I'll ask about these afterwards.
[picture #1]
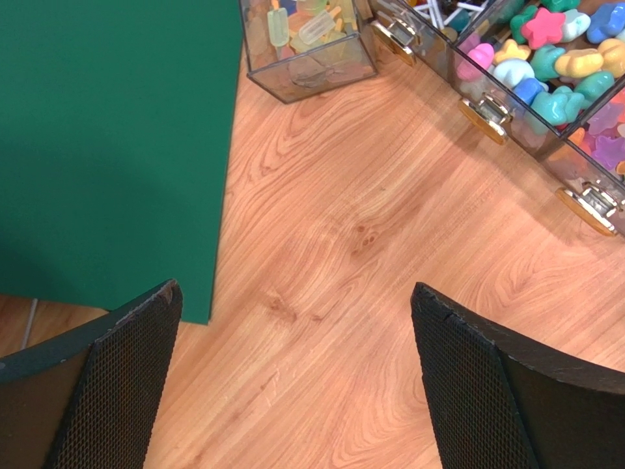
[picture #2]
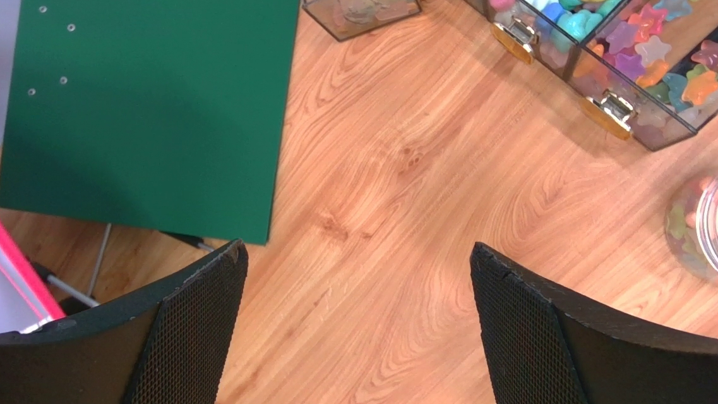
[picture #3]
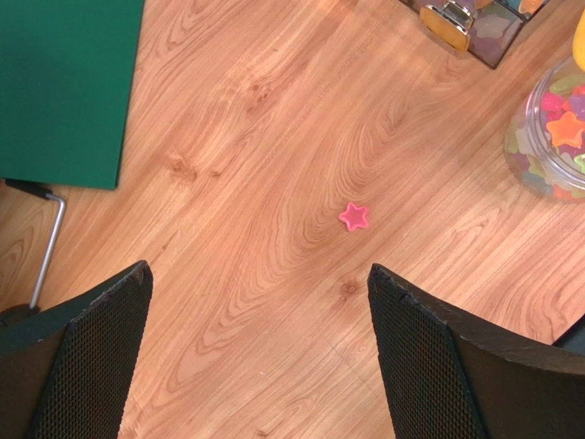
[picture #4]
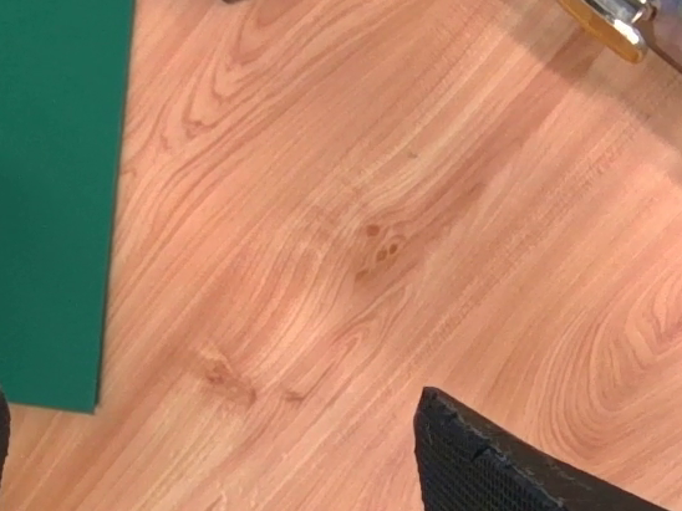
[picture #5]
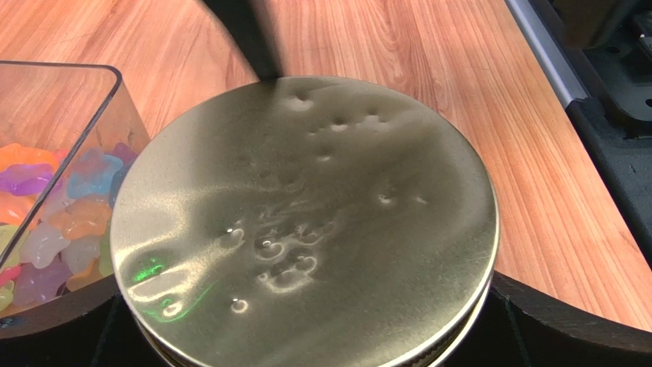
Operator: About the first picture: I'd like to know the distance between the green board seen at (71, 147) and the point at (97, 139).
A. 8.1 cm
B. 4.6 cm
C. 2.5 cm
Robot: C.
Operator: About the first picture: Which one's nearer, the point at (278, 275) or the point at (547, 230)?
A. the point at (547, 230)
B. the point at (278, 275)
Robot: A.
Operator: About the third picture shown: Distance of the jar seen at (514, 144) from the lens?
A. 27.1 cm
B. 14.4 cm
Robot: A.
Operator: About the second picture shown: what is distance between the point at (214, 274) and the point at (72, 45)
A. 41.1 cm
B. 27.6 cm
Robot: A.
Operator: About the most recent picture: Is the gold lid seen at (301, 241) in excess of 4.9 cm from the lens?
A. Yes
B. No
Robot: A.
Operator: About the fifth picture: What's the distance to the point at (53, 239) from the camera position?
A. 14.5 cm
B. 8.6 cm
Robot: A.
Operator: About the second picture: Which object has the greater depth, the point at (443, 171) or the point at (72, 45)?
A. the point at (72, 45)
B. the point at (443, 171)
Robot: A.
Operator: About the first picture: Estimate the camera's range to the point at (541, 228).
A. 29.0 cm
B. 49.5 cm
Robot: A.
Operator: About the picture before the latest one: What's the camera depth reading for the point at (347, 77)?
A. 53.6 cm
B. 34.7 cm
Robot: B.
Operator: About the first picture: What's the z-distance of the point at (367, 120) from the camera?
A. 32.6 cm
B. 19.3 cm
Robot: A.
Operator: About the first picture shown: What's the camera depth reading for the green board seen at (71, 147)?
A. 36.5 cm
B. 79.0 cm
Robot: A.
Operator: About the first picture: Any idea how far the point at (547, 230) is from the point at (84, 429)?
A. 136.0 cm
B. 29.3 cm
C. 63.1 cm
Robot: B.
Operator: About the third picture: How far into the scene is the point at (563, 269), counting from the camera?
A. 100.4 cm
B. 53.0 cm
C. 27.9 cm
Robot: C.
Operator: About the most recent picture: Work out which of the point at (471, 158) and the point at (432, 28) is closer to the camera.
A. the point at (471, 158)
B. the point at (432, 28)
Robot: A.
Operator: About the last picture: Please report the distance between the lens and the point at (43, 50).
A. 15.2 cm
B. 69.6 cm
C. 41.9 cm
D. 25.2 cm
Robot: D.
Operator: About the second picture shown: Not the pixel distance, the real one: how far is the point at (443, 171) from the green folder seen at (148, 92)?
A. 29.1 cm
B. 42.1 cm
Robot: A.
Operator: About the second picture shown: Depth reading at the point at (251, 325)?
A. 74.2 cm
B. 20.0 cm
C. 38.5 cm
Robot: C.
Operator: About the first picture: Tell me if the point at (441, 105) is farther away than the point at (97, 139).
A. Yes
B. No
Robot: B.
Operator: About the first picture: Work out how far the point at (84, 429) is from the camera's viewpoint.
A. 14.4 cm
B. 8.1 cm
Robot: B.
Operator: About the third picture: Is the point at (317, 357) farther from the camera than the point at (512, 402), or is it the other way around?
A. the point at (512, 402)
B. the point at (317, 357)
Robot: B.
